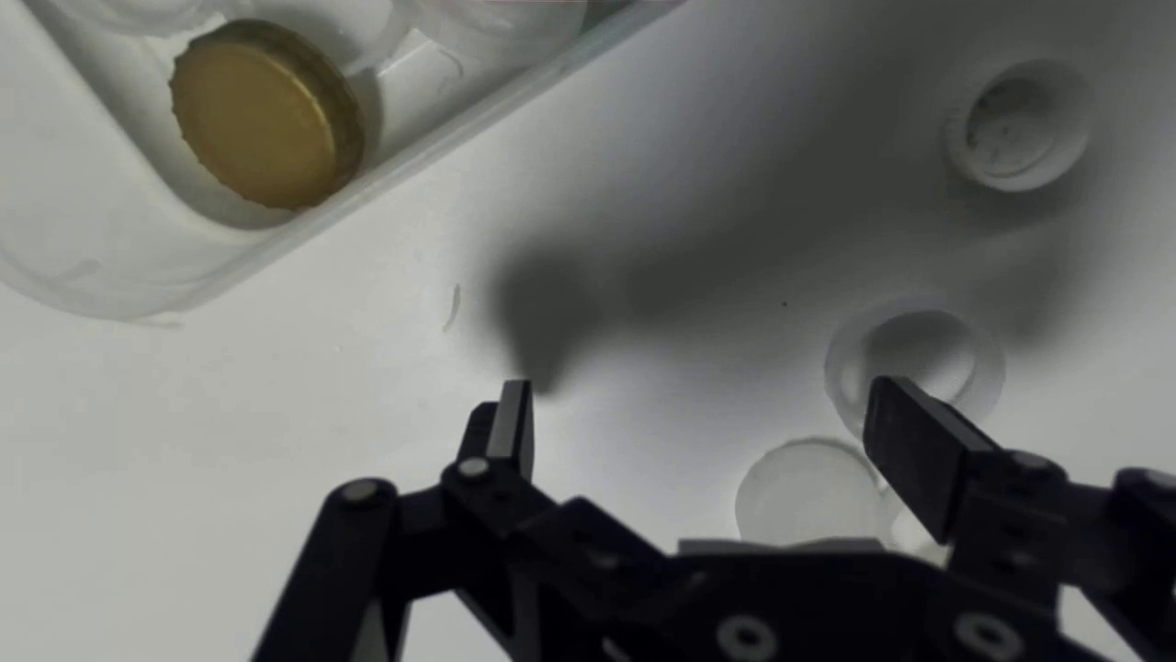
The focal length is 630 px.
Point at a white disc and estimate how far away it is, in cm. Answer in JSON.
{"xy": [809, 487], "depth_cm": 17.5}
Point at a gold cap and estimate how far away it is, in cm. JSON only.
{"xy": [266, 114], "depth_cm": 13.1}
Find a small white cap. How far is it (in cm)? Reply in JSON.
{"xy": [1020, 128], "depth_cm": 14.1}
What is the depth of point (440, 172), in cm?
15.2
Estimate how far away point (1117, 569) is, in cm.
10.3
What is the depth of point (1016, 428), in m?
0.17
